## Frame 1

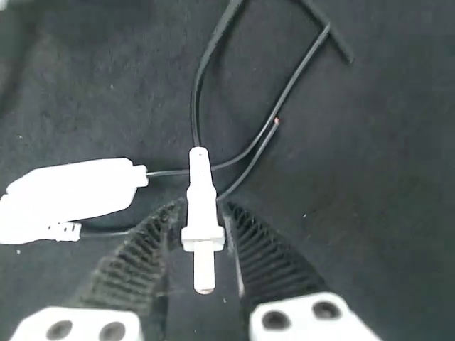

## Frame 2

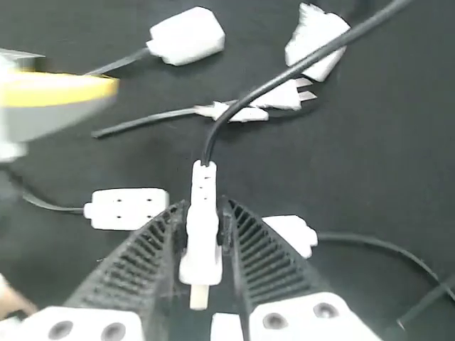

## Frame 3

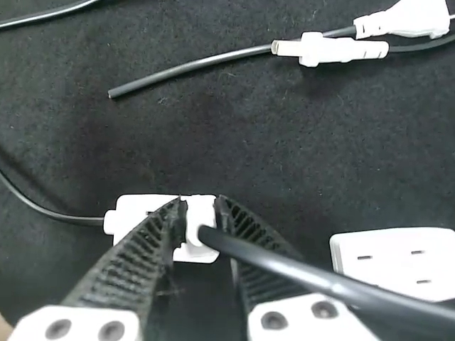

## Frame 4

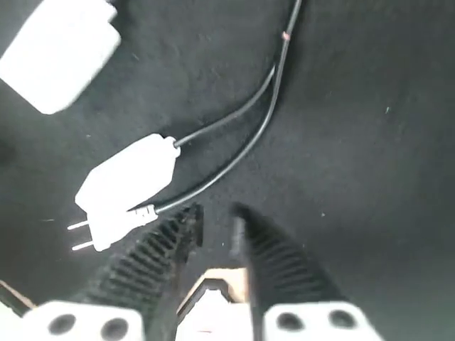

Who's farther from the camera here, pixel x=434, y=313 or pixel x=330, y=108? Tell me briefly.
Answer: Looks like pixel x=434, y=313.
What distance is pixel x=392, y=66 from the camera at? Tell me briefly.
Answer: Roughly 14.9 centimeters.
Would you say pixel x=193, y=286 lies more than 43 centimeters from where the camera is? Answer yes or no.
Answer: no
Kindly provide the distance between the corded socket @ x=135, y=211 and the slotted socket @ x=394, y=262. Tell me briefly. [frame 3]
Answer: Roughly 11.1 centimeters.
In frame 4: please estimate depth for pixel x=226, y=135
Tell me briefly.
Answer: The depth is 16.9 centimeters.
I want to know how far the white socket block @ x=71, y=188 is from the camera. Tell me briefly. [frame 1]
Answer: It's 14.5 centimeters away.
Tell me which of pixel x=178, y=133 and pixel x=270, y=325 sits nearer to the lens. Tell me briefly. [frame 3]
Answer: Pixel x=270, y=325 is closest.
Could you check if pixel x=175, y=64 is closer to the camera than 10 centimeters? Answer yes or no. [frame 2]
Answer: no
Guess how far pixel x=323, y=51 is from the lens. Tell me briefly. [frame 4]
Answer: The camera is 14.7 centimeters from pixel x=323, y=51.
